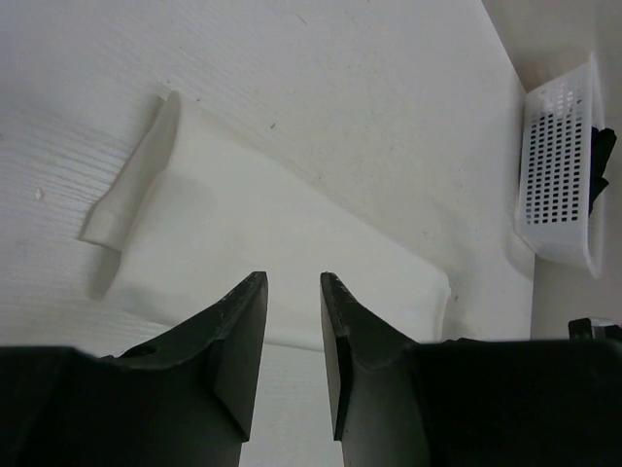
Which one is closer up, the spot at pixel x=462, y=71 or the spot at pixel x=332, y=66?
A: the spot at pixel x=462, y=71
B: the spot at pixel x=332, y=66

B

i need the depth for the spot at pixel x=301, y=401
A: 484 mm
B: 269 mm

B

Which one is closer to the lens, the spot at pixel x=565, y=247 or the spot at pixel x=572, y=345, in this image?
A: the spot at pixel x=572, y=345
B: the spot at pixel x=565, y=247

A

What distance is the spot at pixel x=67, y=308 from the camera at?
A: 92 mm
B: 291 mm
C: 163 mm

C

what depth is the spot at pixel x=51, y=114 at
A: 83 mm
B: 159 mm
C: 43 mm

B

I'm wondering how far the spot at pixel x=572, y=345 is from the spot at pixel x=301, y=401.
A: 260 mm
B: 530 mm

A

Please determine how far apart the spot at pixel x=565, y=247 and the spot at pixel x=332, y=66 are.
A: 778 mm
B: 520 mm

B

